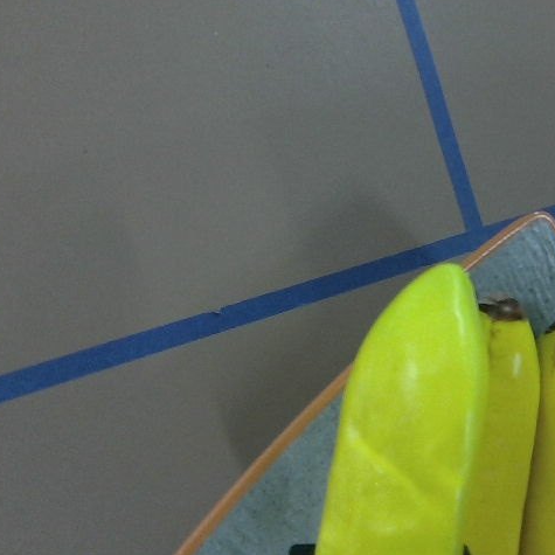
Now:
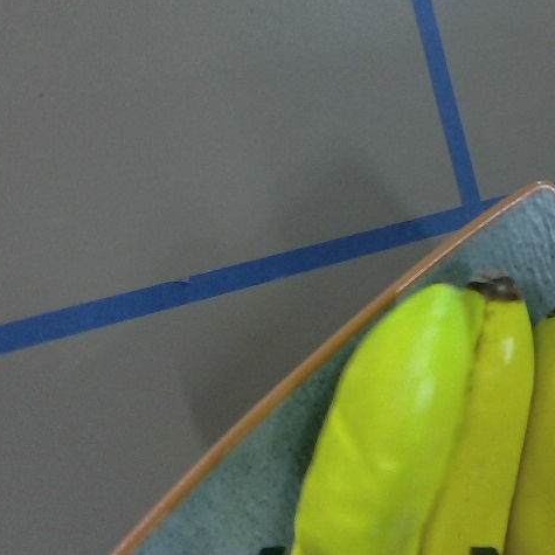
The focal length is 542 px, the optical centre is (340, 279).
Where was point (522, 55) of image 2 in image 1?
[515, 91]
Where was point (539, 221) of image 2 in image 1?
[537, 247]
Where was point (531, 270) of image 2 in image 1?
[532, 291]
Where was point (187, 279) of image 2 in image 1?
[219, 311]
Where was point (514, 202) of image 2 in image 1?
[514, 232]
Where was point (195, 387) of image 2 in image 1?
[230, 409]
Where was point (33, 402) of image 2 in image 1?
[85, 428]
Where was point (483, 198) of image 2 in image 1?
[484, 223]
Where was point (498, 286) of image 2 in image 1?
[504, 307]
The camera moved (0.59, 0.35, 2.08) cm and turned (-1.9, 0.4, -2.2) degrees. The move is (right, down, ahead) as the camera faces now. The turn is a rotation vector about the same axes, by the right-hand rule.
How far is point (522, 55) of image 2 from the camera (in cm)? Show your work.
Same point in image 1: (515, 91)
Lens distortion: small
With the camera's turn undone = (515, 91) rotated by (1.9, -0.4, 2.2) degrees = (520, 78)
Shift in y = 78 - 55 = 23 px
Pixels from centre = 78 - 279 = -201 px
Depth = (focal length * move down - pixels from centre * move ahead) / shift = (542 * 0.35 - (-201) * 2.08) / 23 = (189.7 - (-418.08)) / 23 = 607.78 / 23 = 26.4 cm
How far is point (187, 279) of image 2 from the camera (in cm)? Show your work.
Same point in image 1: (219, 311)
Lens distortion: small
With the camera's turn undone = (219, 311) rotated by (1.9, -0.4, 2.2) degrees = (214, 288)
Shift in x = 214 - 187 = 27 px
Pixels from centre = 214 - 340 = -126 px
Depth = (focal length * move right - pixels from centre * move ahead) / shift = (542 * 0.59 - (-126) * 2.08) / 27 = (319.78 - (-262.08)) / 27 = 581.86 / 27 = 21.6 cm
